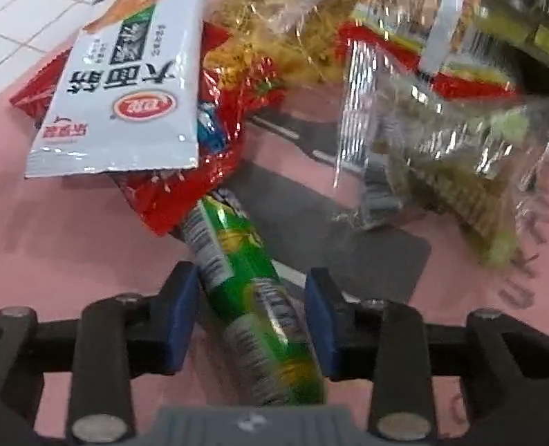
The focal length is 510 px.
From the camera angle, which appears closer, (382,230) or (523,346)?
(523,346)

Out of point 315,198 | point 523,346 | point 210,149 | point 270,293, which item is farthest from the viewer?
point 315,198

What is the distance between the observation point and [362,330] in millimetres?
105

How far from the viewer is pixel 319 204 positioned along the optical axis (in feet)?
0.63

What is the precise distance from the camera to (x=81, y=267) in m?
0.17

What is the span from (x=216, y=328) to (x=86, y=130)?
0.08 m

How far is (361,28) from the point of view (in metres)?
0.19

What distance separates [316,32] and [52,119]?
0.11 m

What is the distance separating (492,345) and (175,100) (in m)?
0.13

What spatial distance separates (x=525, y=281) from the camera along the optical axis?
0.575 ft

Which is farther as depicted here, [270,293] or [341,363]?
[270,293]

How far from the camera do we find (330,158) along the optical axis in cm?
20.5

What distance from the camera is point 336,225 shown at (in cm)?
18.7

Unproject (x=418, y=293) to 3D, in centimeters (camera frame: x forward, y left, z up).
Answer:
(17.3, -4.9, -2.5)

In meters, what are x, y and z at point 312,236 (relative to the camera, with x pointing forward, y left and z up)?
(0.185, -0.013, -0.005)

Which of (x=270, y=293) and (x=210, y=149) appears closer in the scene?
(x=270, y=293)

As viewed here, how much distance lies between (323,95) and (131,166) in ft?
0.33

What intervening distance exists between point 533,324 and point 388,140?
3.32 inches

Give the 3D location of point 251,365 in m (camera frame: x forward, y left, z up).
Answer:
(0.128, 0.006, -0.036)

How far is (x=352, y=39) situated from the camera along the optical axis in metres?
0.19

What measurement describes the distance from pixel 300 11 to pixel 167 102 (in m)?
0.08

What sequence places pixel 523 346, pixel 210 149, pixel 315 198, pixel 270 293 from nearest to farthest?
1. pixel 523 346
2. pixel 270 293
3. pixel 210 149
4. pixel 315 198

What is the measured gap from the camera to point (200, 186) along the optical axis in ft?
0.55
